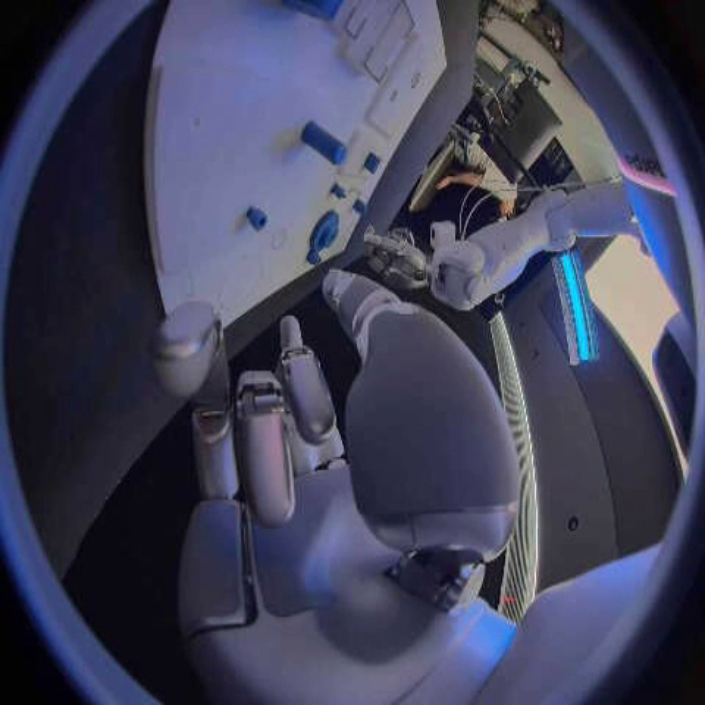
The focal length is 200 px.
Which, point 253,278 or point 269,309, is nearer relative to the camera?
point 253,278

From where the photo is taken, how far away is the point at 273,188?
0.143 meters

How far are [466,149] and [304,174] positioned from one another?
1.646m

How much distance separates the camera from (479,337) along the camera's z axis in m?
2.120

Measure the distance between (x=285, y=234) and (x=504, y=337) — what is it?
275.0cm

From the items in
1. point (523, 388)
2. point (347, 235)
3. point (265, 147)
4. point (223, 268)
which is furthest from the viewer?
point (523, 388)

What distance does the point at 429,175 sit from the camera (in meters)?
1.316

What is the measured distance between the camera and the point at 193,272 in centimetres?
12.3

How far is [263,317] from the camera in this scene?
0.327 m

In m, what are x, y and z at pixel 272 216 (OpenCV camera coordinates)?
(-0.073, -0.107, 0.171)

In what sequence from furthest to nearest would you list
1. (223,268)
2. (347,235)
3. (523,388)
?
(523,388), (347,235), (223,268)

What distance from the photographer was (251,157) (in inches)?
4.00

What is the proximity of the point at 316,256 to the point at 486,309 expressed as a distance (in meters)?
3.156

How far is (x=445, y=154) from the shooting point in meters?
1.214

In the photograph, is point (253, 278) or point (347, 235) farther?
point (347, 235)

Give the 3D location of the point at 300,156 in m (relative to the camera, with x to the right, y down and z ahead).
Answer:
(-0.040, -0.137, 0.139)

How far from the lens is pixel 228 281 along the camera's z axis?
0.176m

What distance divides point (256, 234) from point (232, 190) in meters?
0.060

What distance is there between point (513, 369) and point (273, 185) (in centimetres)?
232.2

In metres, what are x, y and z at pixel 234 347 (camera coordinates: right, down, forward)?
(-0.178, -0.005, 0.285)

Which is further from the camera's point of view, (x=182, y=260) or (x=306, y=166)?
(x=306, y=166)

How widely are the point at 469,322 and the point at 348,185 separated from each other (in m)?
2.456

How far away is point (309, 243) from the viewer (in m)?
0.285
